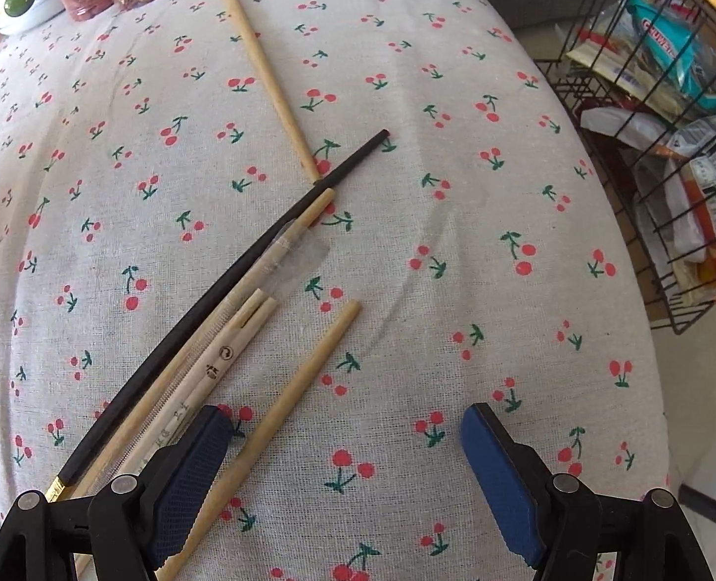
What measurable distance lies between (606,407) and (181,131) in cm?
22.0

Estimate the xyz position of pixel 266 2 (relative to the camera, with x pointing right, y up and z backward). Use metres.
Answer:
(-0.057, 0.187, -0.178)

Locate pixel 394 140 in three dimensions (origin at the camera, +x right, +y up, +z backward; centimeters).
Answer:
(1.6, 6.4, -14.8)

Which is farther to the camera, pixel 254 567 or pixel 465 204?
pixel 465 204

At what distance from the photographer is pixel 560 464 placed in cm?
10.9

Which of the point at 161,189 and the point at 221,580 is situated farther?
the point at 161,189

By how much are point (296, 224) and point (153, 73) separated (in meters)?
0.14

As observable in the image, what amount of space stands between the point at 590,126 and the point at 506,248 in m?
0.25

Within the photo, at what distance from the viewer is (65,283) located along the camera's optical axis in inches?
4.99

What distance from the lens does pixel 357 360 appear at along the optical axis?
0.12 m

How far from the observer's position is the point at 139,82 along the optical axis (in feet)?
0.52

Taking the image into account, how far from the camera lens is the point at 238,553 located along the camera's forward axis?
0.329 ft

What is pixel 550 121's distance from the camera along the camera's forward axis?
15.5 centimetres

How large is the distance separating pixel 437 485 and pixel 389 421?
2.8 cm

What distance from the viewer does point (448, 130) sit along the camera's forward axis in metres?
0.15

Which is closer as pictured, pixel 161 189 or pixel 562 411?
pixel 562 411

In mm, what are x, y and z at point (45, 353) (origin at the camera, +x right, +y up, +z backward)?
(-137, -26, -117)

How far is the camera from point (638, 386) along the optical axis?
0.12 m

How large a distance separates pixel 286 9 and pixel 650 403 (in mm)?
286

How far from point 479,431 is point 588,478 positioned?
0.236 ft

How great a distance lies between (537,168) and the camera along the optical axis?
0.477 ft
